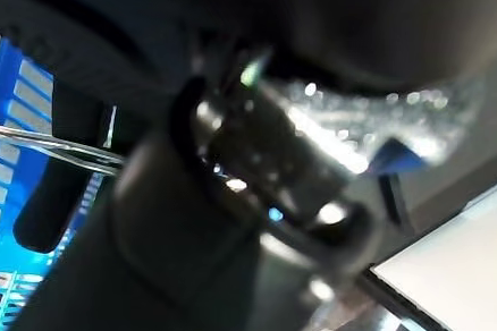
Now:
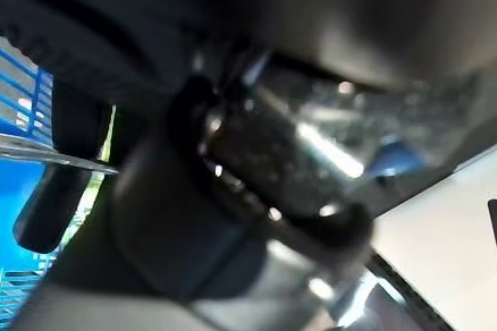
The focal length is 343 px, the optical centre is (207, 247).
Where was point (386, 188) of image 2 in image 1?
[399, 224]
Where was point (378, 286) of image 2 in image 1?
[401, 328]
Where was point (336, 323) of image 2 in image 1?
out of view
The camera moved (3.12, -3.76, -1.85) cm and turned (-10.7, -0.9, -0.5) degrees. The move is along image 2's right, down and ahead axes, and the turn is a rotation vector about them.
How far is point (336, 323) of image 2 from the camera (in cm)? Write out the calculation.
Same point in image 1: out of view, so can't triangulate
Depth ≈ 71.0 cm
